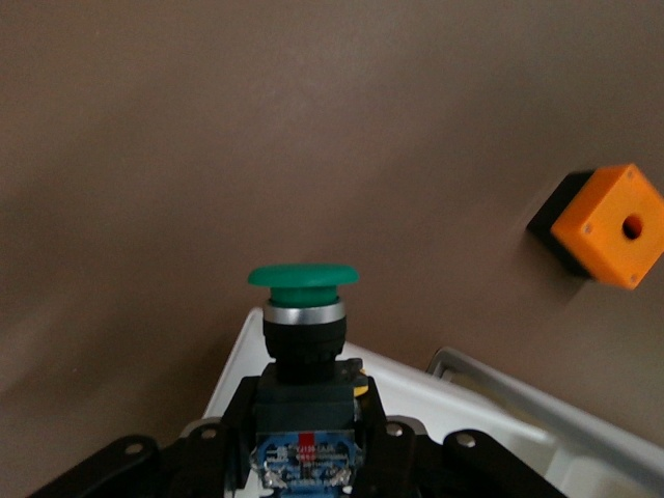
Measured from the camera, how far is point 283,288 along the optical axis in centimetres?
13.4

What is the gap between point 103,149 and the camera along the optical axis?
29.3 centimetres

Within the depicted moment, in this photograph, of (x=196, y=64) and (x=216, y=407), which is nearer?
(x=216, y=407)

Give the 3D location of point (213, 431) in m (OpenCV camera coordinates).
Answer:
(-0.035, 0.053, 0.116)

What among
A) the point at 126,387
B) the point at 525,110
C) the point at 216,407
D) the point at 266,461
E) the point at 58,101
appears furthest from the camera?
the point at 525,110

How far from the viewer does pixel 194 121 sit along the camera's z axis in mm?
305

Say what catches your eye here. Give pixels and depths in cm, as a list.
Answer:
- green button (304,276): 13.2 cm

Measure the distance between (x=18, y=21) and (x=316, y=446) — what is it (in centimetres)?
33.8

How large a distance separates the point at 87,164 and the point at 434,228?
0.280m

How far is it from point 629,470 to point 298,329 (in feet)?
0.581

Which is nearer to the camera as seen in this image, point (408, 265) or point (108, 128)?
point (108, 128)

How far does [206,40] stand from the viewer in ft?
0.989

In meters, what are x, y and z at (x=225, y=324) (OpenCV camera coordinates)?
(-0.088, 0.059, 0.324)

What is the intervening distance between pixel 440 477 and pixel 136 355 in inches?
10.90

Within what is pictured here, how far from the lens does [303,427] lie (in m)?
0.131

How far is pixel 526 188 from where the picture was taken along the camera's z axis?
1.218ft

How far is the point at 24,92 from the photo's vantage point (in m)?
0.279

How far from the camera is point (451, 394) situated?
1.015ft
